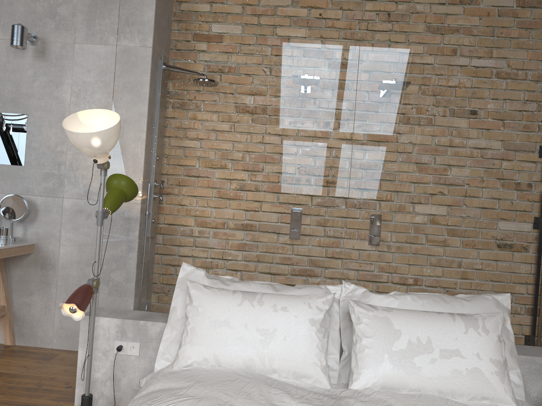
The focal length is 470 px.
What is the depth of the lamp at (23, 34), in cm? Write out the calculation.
Endpoints: (10, 38), (38, 38)
Real size ≈ 19.5 cm
Apparent size = 38 - 10 = 28 px
Depth = focal length * real size / apparent size = 470 * 19.5 / 28 = 327.3 cm
